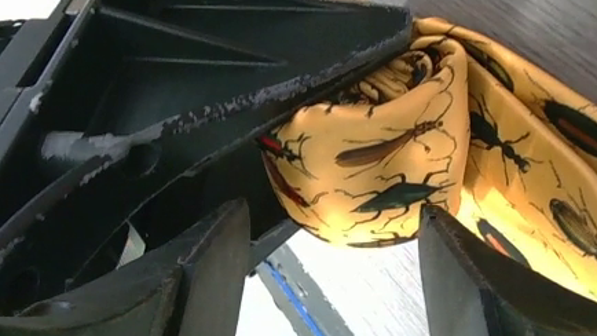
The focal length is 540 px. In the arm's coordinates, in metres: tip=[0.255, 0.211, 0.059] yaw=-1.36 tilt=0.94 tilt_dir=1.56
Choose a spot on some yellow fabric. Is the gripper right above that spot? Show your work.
Yellow fabric: pixel (462, 128)
Spot straight below the gripper: (454, 147)
Gap right in the image ≈ 0.013 m
Gap up in the image ≈ 0.024 m
Image right, in the arm's axes = (cos(yaw), sin(yaw)) = (cos(-1.36), sin(-1.36)) = (0.209, -0.978)
Image up, in the arm's axes = (-sin(yaw), cos(yaw)) = (0.978, 0.209)
Move = gap right × image right + gap up × image up = 0.013 × (0.209, -0.978) + 0.024 × (0.978, 0.209) = (0.026, -0.008) m
New position = tip + move = (0.255, 0.211) + (0.026, -0.008) = (0.281, 0.203) m
Length of the move = √(0.026² + (-0.008)²) = 0.027 m
Lined up (within 0.02 m)? 0.027 ≥ 0.02, so no
